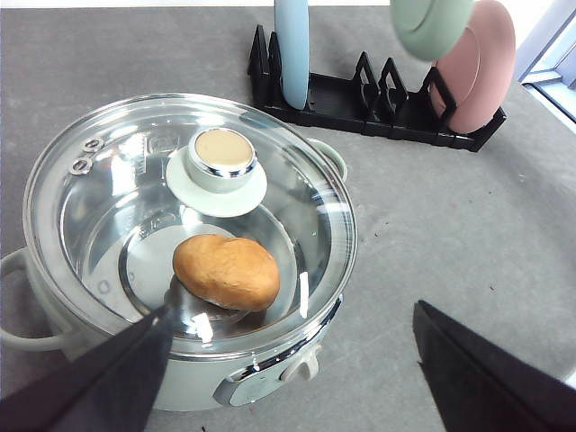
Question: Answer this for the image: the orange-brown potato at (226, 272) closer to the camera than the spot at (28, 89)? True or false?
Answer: true

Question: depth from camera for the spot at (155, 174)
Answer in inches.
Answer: 14.7 in

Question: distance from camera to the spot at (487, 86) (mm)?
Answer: 598 mm

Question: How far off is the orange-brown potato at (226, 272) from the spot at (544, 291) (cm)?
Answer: 47.1 cm

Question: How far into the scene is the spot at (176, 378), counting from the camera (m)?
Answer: 0.261 m

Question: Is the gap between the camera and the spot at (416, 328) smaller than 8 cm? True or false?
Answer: false

